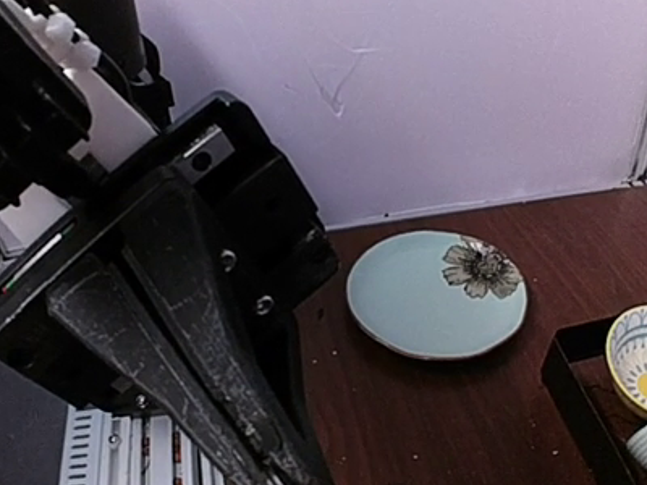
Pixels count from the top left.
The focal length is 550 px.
Query: Is the pale blue flowered plate at x=437, y=293 closest to the left or right edge of the photo?
Result: right
Query: Would a gripper starting at the right edge of the image have more or less risk of hitting the pale blue flowered plate at x=437, y=293 than one at the left edge?
Result: more
